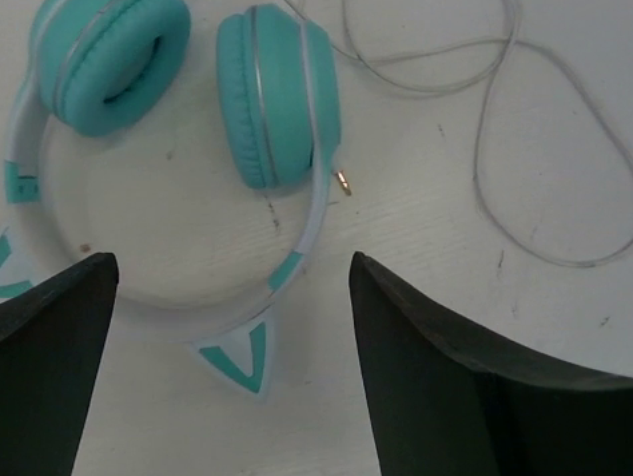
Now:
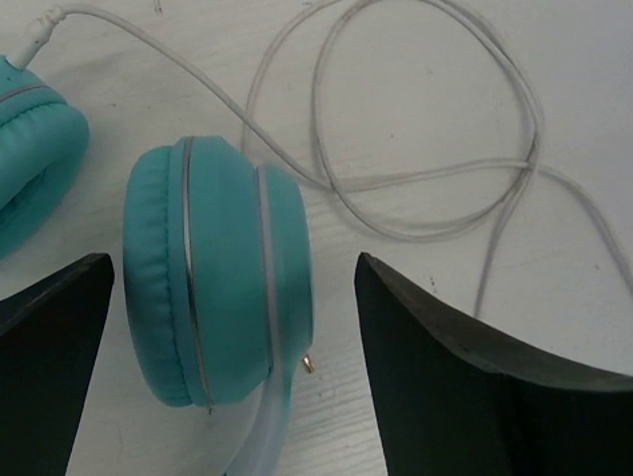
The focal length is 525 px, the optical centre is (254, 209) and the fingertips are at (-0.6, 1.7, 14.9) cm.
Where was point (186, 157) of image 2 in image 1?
[253, 17]
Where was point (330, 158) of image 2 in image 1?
[358, 43]
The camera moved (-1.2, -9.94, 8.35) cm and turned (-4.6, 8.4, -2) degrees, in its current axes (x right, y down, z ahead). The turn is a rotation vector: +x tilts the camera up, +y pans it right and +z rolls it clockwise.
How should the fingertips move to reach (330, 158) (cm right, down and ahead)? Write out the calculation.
Match in image 1: (358, 43)
Lens distortion: small
With the camera's turn undone = (358, 43) rotated by (4.6, -8.4, 2) degrees = (288, 1)
Parallax in y = 1 − 158 = -157 px
Pixels from centre = 1 − 209 = -208 px
Depth = (focal length × move down − pixels from centre × move ahead) ÷ parallax = (525 × (-9.94) − (-208) × 8.35) ÷ (-157) = (-5218.5 − (-1736.8)) ÷ (-157) = -3481.7 ÷ (-157) = 22.2 cm
Right of the camera = (x − centre x) × depth ÷ focal length = (330 − 254) × 22.2 ÷ 525 = 3.2 cm
Down from the camera = (y − centre y) × depth ÷ focal length = (158 − 209) × 22.2 ÷ 525 = -2.2 cm
From the fingertips = (right, down, depth) − fingertips = (3.2, -2.2, 22.2) − (-0.6, 1.7, 14.9) = (3.8, -3.9, 7.3) cm
If I closed now, would that point be between the fingertips? no
